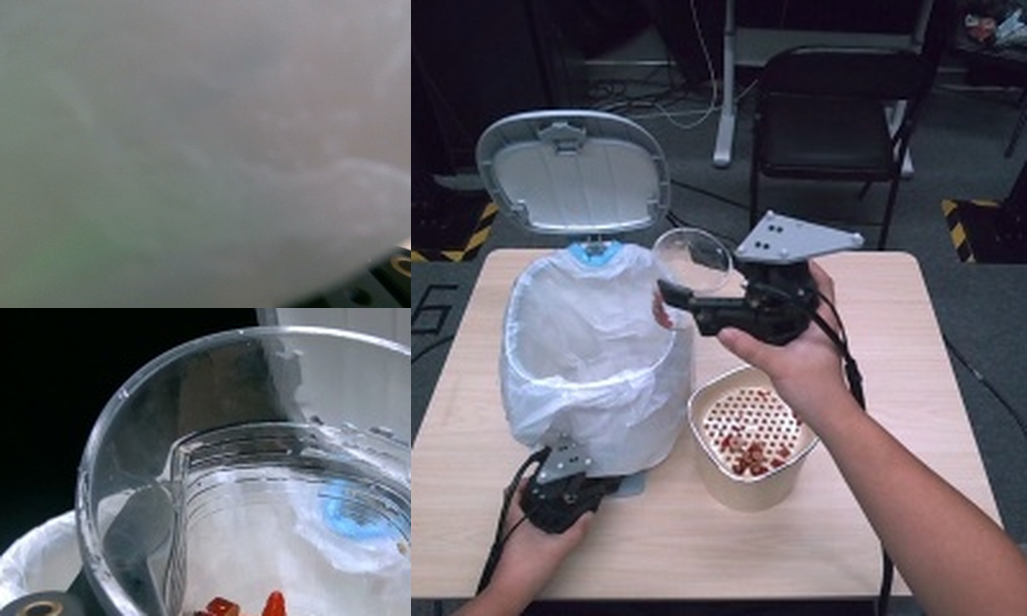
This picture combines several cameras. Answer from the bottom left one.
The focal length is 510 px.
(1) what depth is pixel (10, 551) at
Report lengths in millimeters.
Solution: About 251 millimeters
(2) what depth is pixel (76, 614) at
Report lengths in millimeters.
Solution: About 70 millimeters
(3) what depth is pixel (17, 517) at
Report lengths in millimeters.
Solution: About 989 millimeters
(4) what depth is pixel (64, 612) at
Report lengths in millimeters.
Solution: About 71 millimeters
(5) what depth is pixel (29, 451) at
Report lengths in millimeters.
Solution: About 931 millimeters
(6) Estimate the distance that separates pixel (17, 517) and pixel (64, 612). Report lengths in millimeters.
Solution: About 980 millimeters
